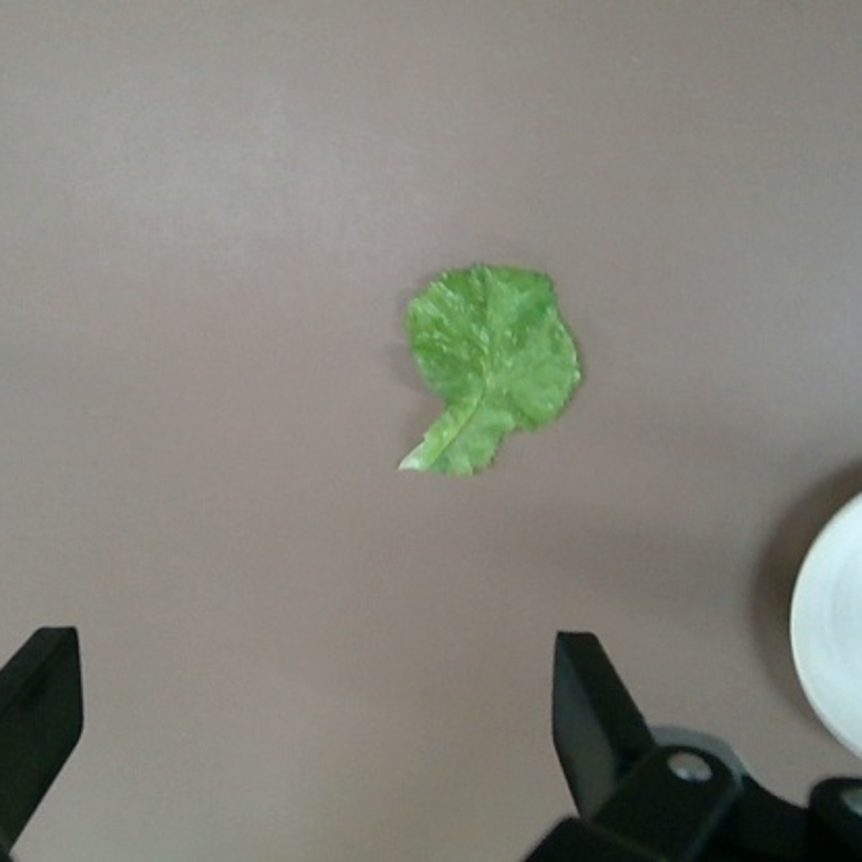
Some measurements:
sideways and up-down TCP shift to the leaf at pixel (487, 332):
Right by 96 mm, up by 55 mm
gripper advance to level with the leaf at pixel (487, 332):
417 mm
